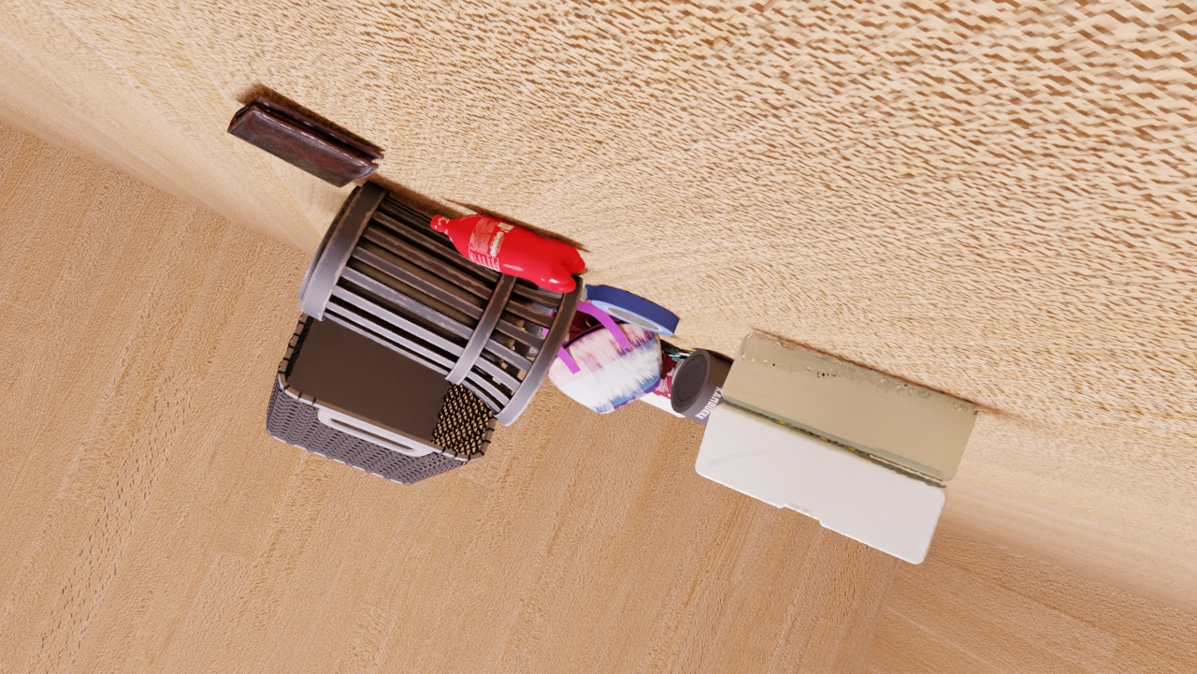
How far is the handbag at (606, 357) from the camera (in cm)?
98.8
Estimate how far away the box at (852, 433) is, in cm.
69.8
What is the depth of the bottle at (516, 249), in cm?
72.0
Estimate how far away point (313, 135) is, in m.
0.65
